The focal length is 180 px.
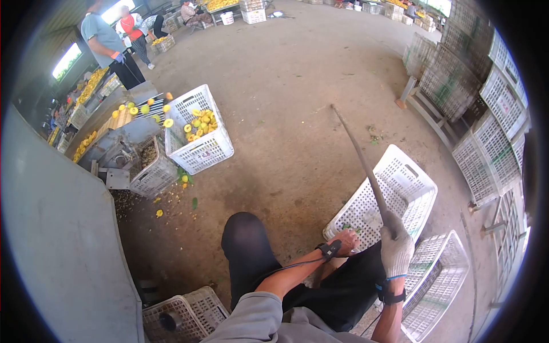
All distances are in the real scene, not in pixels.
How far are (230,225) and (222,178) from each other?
644mm

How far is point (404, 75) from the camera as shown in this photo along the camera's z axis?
1307 millimetres

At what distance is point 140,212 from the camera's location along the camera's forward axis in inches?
39.57

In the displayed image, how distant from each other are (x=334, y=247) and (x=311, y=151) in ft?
2.179

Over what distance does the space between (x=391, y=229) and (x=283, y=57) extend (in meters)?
1.811

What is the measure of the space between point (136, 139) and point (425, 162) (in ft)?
5.946

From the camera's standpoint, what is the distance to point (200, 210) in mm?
972

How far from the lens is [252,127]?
3.794 ft

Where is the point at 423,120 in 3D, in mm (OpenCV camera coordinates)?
(1367, -461, 1046)

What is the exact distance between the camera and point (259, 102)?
1270 mm

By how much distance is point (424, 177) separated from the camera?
623 millimetres

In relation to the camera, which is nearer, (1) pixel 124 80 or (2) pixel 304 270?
(2) pixel 304 270

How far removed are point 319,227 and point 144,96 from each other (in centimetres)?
134.3

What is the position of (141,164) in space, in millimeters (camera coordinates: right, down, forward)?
(-1011, -68, 1128)

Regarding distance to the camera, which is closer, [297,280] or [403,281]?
[403,281]

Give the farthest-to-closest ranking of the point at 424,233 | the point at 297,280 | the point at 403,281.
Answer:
the point at 424,233 → the point at 297,280 → the point at 403,281

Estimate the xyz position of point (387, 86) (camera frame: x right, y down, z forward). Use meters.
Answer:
(1.124, -0.819, 1.229)

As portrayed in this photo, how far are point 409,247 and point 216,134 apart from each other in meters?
0.929

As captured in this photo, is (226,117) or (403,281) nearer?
(403,281)

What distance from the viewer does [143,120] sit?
2.206 ft

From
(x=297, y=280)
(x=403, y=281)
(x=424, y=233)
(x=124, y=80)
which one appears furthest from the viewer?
(x=124, y=80)

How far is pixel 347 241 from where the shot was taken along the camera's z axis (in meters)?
0.547

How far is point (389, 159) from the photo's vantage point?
76.5 centimetres
